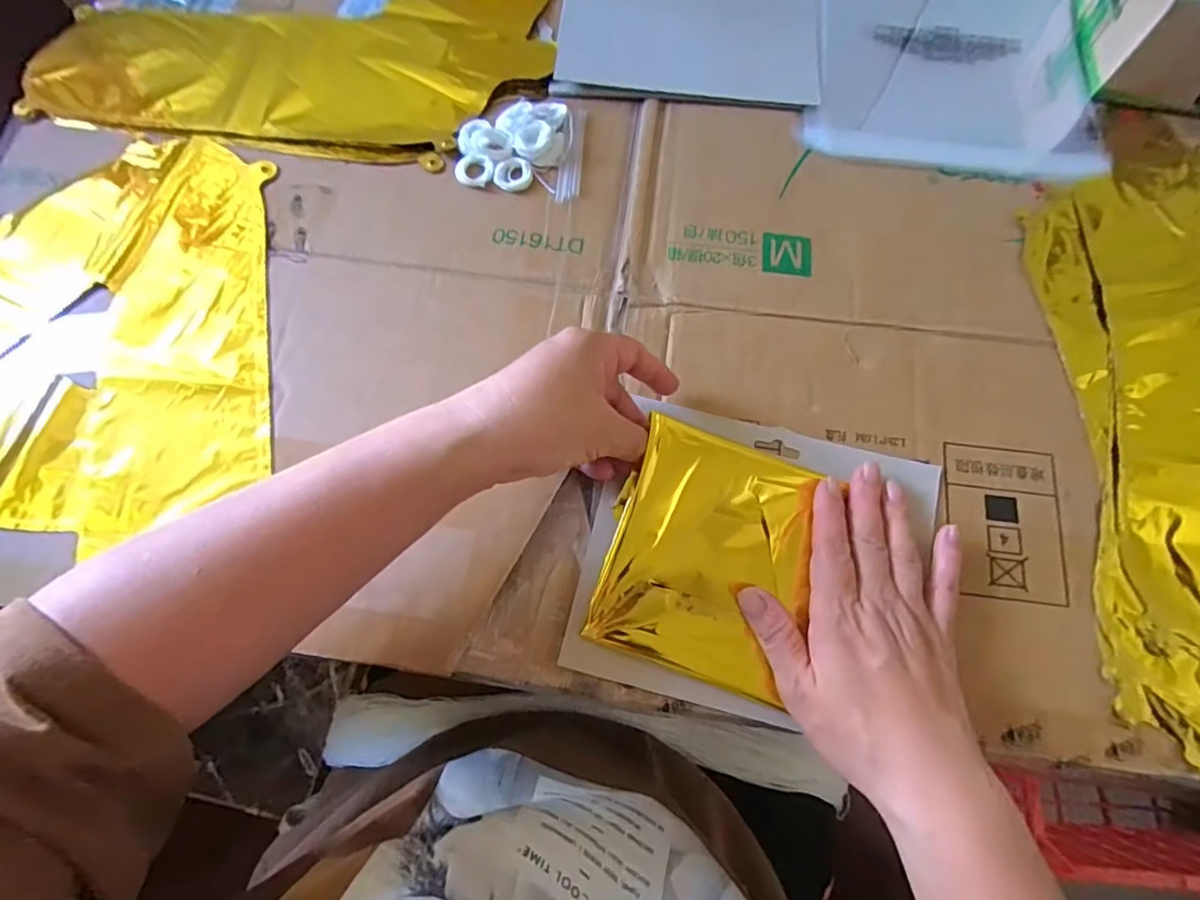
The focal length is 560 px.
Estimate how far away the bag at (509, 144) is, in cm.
40.6
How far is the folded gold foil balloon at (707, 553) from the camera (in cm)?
31.2
